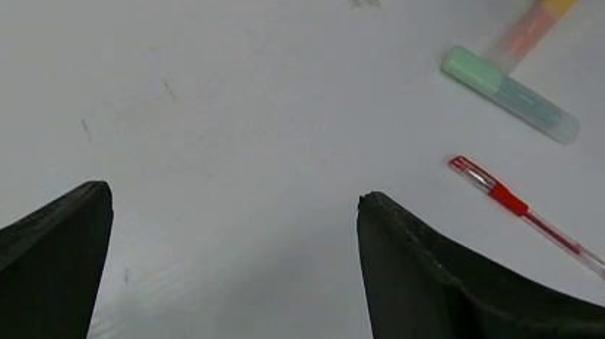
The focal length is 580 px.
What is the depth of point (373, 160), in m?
0.420
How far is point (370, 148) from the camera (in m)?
0.423
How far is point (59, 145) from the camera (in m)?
0.388
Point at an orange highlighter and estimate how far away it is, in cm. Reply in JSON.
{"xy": [538, 21], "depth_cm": 47.3}
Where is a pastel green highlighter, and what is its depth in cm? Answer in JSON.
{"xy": [463, 65], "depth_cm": 44.2}
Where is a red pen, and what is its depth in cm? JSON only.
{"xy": [463, 165], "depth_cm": 42.6}
